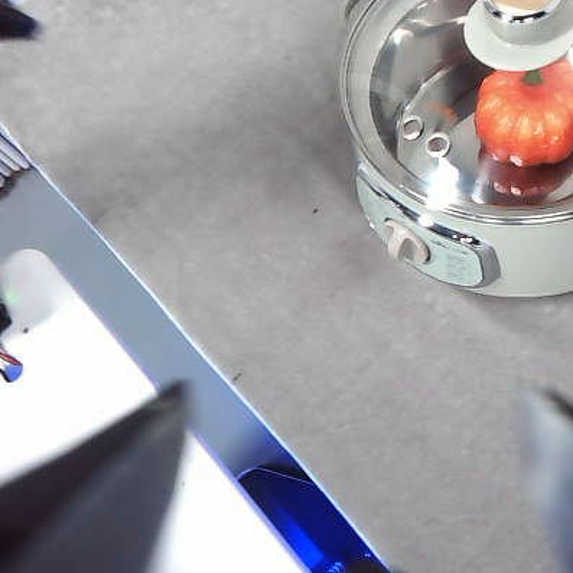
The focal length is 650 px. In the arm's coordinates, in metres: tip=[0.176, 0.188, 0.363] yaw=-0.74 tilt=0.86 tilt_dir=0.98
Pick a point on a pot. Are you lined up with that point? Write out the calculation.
Pot: at (540, 237)
Spot straight below the gripper: (435, 547)
Error right in the image: about 0.076 m
Error up in the image: about 0.161 m
Image right, in the arm's axes = (cos(yaw), sin(yaw)) = (cos(-0.74), sin(-0.74)) = (0.738, -0.674)
Image up, in the arm's axes = (-sin(yaw), cos(yaw)) = (0.674, 0.738)
Move = error right * image right + error up * image up = 0.076 * (0.738, -0.674) + 0.161 * (0.674, 0.738) = (0.165, 0.068) m
Goal = tip + move = (0.176, 0.188) + (0.165, 0.068) = (0.341, 0.256) m
Distance to move = sqrt(0.165^2 + 0.068^2) = 0.178 m
Lined up (within 0.02 m)? 0.178 >= 0.02, so no
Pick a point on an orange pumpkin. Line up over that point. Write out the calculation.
Orange pumpkin: at (531, 111)
Spot straight below the gripper: (435, 547)
Error right in the image: about 0.084 m
Error up in the image: about 0.266 m
Image right, in the arm's axes = (cos(yaw), sin(yaw)) = (cos(-0.74), sin(-0.74)) = (0.738, -0.674)
Image up, in the arm's axes = (-sin(yaw), cos(yaw)) = (0.674, 0.738)
Move = error right * image right + error up * image up = 0.084 * (0.738, -0.674) + 0.266 * (0.674, 0.738) = (0.241, 0.140) m
Goal = tip + move = (0.176, 0.188) + (0.241, 0.140) = (0.417, 0.328) m
Distance to move = sqrt(0.241^2 + 0.140^2) = 0.279 m
Already lined up (within 0.02 m)? 0.279 >= 0.02, so no
